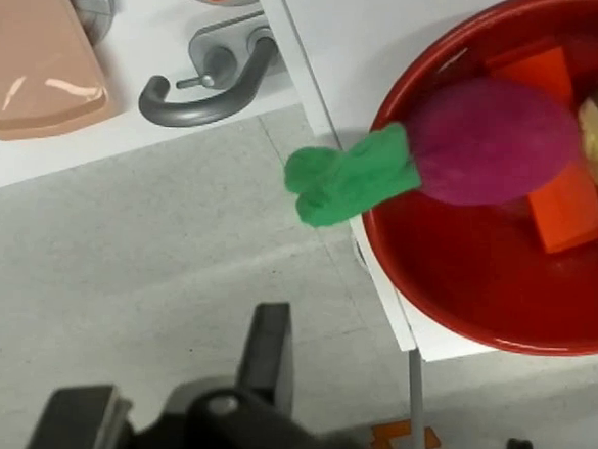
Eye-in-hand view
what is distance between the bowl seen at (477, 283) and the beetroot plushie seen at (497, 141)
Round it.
0.09 m
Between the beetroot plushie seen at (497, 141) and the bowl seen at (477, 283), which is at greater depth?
the bowl
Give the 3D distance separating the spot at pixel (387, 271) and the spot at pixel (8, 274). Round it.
1.40 m
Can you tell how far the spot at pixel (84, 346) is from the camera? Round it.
1.63 m
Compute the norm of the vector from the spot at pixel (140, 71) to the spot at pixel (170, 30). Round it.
0.05 m
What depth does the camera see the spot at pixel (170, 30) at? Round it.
0.73 m
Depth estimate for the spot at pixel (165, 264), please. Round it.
1.47 m
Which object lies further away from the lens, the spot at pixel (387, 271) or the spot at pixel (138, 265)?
the spot at pixel (138, 265)
